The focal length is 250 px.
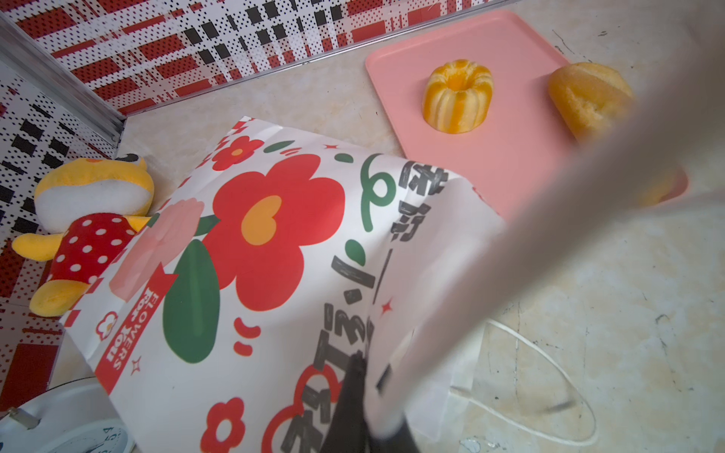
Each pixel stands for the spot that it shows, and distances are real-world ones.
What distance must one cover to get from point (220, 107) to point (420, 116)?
0.344 metres

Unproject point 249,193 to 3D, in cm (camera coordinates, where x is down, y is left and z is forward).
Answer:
(-1.9, 7.8, 16.6)

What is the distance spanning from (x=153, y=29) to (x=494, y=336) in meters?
0.635

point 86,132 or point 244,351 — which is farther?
point 86,132

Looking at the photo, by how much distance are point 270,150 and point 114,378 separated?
0.156 metres

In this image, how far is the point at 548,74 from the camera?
0.367m

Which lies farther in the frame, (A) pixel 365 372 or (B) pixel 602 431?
(B) pixel 602 431

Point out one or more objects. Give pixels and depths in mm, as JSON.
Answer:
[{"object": "paper bag", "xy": [255, 235], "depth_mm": 150}]

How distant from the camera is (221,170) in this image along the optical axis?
0.621 ft

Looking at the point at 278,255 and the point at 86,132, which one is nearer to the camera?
the point at 278,255

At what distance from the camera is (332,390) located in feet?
0.346

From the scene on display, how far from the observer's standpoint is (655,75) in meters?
0.347

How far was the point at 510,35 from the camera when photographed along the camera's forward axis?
0.414m

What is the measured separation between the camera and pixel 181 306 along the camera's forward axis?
0.144 m

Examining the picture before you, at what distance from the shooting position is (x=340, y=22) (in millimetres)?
478

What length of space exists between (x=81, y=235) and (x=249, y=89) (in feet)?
1.024

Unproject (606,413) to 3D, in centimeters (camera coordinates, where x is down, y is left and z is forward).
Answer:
(14.4, -19.4, 20.6)

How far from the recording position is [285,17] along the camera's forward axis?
0.448 metres
